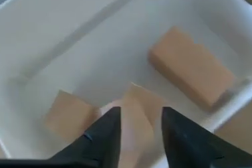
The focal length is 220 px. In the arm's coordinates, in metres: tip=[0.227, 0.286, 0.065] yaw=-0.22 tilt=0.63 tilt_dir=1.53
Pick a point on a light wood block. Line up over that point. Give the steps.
Light wood block: pixel (136, 101)
Going straight down, the gripper lands at: (147, 124)
Offset right in the image: about -0.008 m
Offset up in the image: about 0.018 m
Image right, in the arm's axes = (cos(yaw), sin(yaw)) = (cos(-0.22), sin(-0.22)) = (0.976, -0.218)
Image up, in the arm's axes = (-sin(yaw), cos(yaw)) = (0.218, 0.976)
Move = offset right * image right + offset up * image up = -0.008 * (0.976, -0.218) + 0.018 * (0.218, 0.976) = (-0.004, 0.019) m
Goal = tip + move = (0.227, 0.286) + (-0.004, 0.019) = (0.223, 0.305) m
Length of the move = sqrt((-0.004)^2 + 0.019^2) = 0.019 m
Lined up to begin with (within 0.02 m)? 0.019 < 0.02, so yes
